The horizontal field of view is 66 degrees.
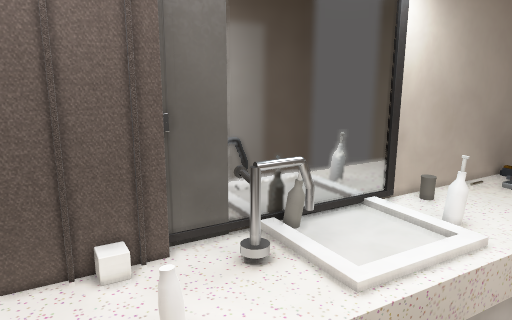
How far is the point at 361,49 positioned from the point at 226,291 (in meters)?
1.15

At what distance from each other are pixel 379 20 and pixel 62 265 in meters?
1.53

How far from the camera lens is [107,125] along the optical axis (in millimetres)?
1154

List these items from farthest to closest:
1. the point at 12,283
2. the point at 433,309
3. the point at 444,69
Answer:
the point at 444,69
the point at 433,309
the point at 12,283

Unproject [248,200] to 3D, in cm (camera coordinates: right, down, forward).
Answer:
(-2.9, 15.9, 154.6)

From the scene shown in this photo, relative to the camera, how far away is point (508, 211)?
5.864 ft

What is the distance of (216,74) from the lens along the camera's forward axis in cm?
137.7

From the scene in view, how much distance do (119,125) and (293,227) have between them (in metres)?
0.77

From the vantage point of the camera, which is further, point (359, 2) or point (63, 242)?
point (359, 2)

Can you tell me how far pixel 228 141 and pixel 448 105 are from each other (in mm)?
1291

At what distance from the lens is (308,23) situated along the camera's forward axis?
1.53 metres

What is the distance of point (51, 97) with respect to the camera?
105.5 centimetres

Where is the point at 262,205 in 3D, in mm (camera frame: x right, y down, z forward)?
(26, 183, 1584)

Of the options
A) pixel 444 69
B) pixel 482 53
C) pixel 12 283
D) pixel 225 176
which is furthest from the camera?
pixel 482 53

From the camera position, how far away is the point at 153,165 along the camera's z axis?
1.25 m

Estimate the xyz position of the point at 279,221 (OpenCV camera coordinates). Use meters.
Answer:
(0.093, 0.243, 1.563)

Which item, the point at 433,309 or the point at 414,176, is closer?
the point at 433,309

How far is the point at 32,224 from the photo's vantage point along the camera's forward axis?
3.623ft

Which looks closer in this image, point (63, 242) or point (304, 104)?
point (63, 242)

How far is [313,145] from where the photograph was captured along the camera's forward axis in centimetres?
165.7

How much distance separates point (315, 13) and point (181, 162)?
30.55 inches

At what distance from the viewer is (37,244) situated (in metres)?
1.12

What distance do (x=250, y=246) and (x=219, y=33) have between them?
726 millimetres
